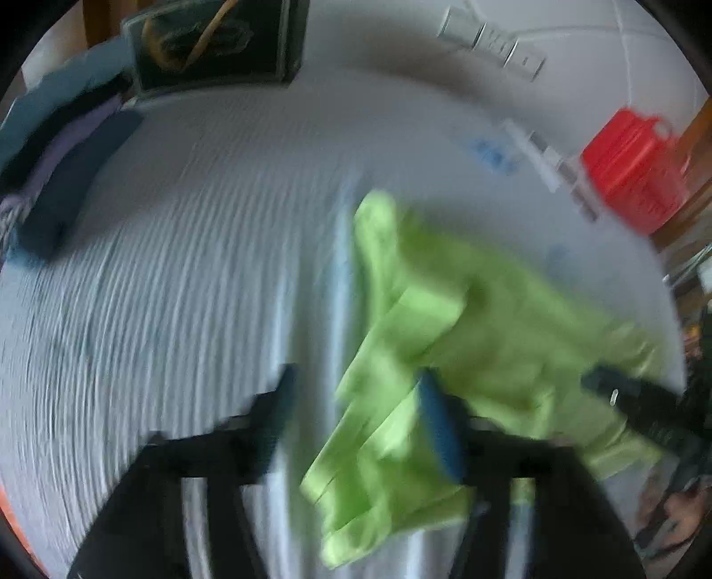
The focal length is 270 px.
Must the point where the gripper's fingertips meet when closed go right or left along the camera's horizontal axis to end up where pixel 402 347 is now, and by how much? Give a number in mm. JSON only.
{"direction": "right", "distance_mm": 26}

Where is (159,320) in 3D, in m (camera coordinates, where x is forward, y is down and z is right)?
(0.146, 0.012, -0.130)

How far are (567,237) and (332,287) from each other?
0.972ft

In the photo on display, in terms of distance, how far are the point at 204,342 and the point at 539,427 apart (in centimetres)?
23.4

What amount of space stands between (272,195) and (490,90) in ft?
2.063

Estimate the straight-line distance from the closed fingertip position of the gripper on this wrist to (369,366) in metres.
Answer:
0.027

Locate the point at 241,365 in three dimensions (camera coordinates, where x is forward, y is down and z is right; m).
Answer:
(0.147, 0.037, -0.068)

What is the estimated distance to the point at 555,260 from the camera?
23.8 centimetres

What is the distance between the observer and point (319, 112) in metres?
0.260

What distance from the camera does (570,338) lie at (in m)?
0.195

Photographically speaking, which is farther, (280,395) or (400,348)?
(400,348)

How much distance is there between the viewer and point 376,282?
180 millimetres

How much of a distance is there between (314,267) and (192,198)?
124 millimetres

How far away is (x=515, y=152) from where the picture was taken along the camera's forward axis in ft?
1.045

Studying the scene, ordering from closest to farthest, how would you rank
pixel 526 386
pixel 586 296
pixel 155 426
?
1. pixel 155 426
2. pixel 526 386
3. pixel 586 296

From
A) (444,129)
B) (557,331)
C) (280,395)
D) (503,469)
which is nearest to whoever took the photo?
(503,469)

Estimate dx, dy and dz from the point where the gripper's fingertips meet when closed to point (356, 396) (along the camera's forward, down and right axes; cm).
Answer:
(2.0, 1.9, -0.1)

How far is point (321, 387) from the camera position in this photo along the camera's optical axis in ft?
0.497

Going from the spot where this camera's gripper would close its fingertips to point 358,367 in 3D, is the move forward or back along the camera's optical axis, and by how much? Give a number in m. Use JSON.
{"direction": "forward", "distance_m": 0.026}

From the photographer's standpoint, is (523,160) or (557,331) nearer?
(557,331)

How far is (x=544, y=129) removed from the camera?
521 mm

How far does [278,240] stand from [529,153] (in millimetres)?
412

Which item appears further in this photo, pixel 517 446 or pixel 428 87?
pixel 428 87

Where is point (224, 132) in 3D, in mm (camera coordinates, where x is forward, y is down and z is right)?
(224, -177, -141)

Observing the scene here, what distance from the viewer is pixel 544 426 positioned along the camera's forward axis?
0.157 metres

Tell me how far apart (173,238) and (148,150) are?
15.3 centimetres

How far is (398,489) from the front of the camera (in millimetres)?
120
